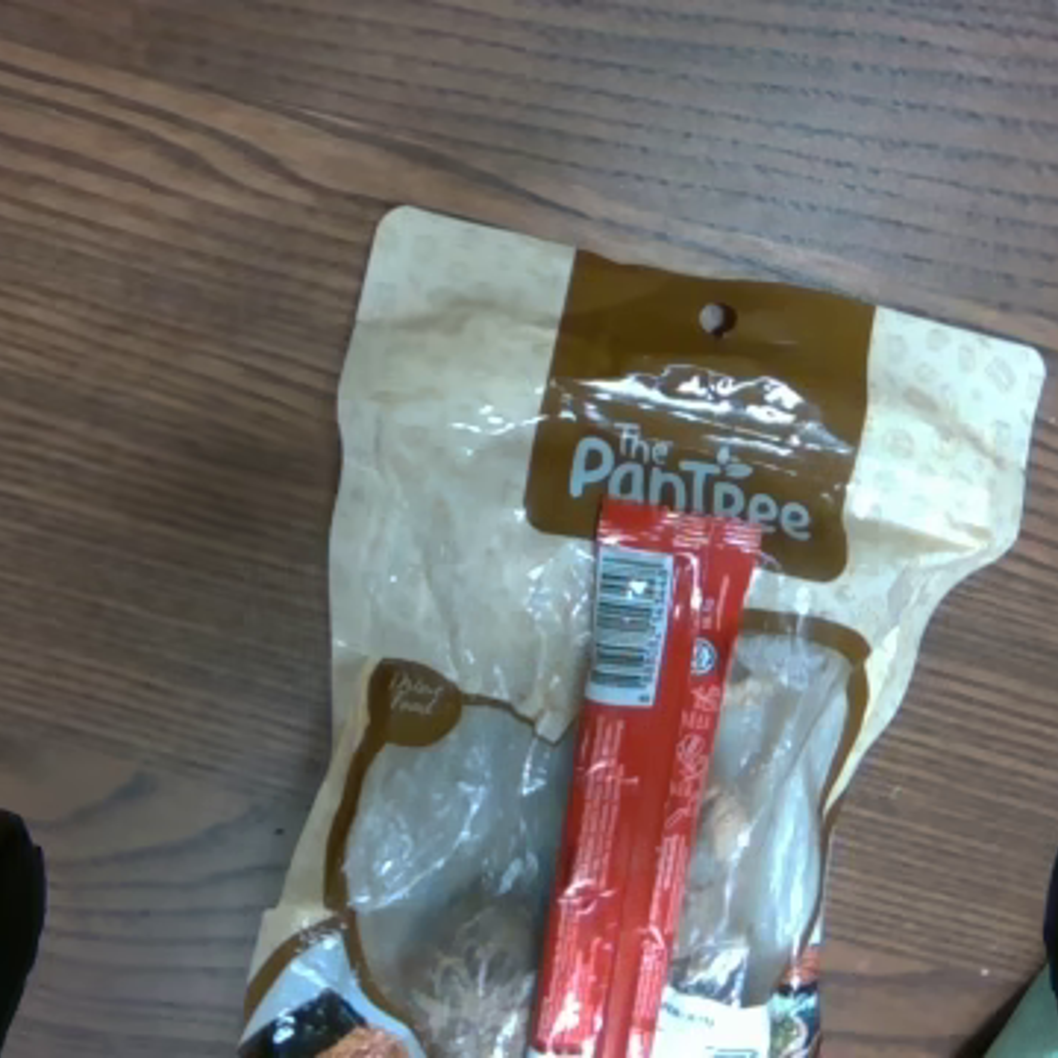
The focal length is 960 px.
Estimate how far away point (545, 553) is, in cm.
20.0
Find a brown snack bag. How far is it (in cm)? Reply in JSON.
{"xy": [568, 377], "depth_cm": 20.2}
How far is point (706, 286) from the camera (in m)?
0.213
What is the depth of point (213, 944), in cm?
25.1
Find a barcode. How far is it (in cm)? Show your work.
Pixel: (633, 571)
Edge pixels: (621, 702), (637, 550)
Apparent size = √((637 - 621)² + (702 - 550)²) = 153 px
Real size ≈ 3.2 cm
Depth = focal length · real size / apparent size = 960 · 3.2 / 153 = 20.1 cm
